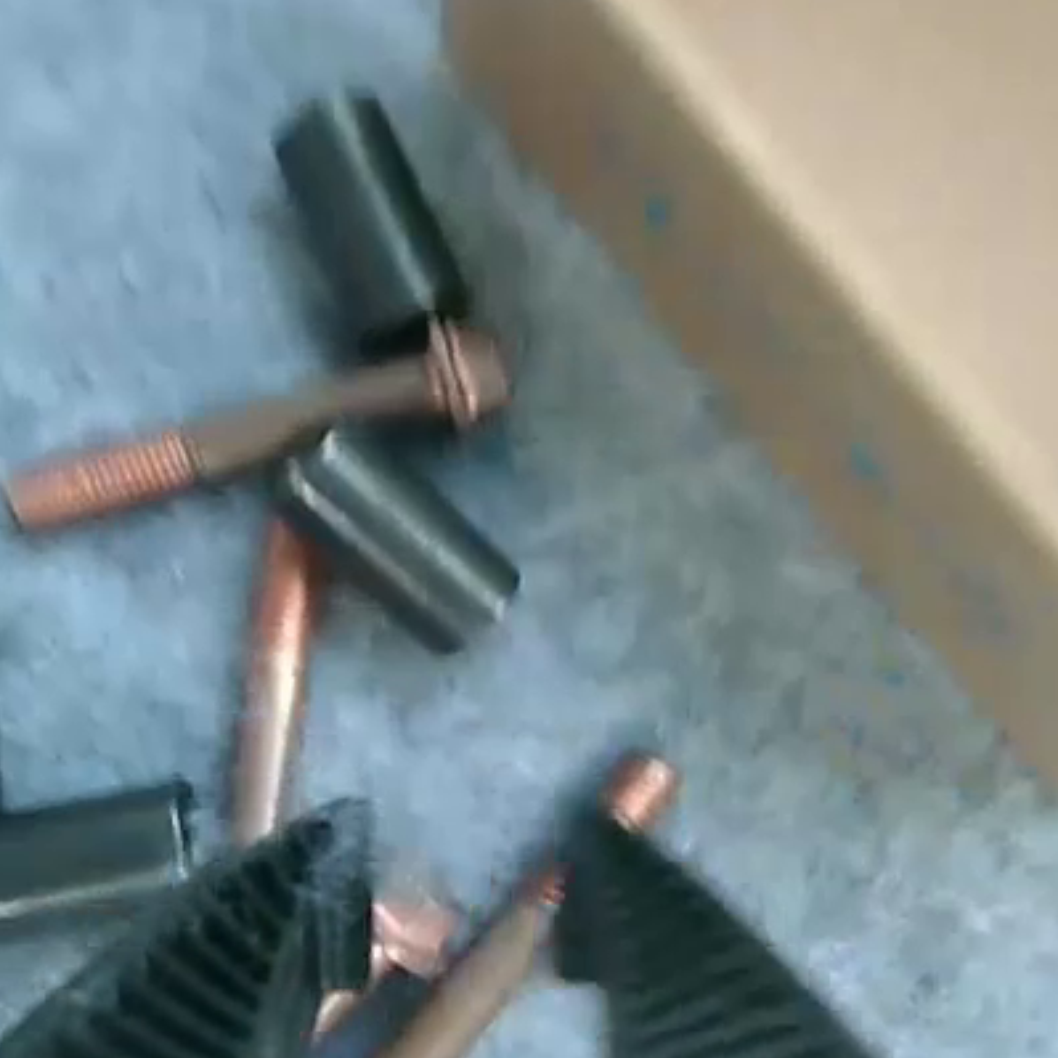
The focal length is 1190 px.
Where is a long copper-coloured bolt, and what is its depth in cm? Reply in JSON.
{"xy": [454, 383], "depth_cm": 16.7}
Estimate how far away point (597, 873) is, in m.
0.112
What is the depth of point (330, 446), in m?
0.162
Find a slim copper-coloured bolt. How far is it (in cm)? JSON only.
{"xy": [287, 587], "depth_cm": 17.0}
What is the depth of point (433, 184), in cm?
18.5
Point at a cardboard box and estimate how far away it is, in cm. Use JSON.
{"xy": [947, 216], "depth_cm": 18.5}
